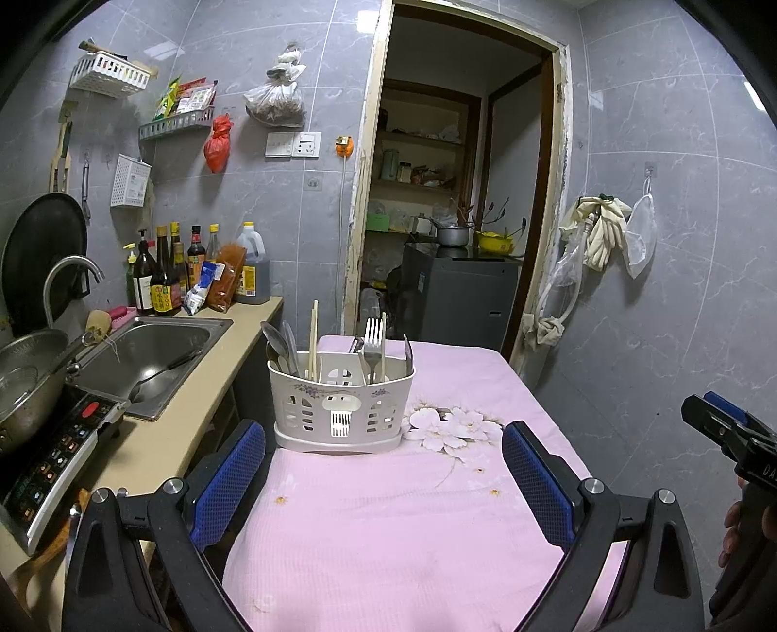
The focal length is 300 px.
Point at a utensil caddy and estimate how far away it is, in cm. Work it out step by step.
Position in the image: (338, 413)
Opposite edges: (273, 402), (406, 402)
Span in the image = 406 - 273 = 133 px
Real span ≈ 17.5 cm
Depth = focal length * real span / span in the image = 300 * 17.5 / 133 = 39.5 cm
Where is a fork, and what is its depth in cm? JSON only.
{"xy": [370, 352], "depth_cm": 40.5}
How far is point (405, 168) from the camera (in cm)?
196.8
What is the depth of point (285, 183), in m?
0.805
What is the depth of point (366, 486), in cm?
35.1
